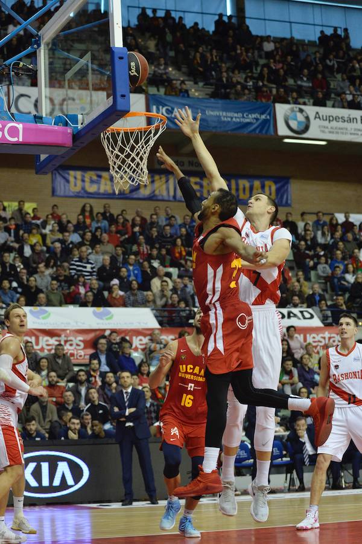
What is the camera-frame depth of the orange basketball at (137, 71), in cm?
733.6
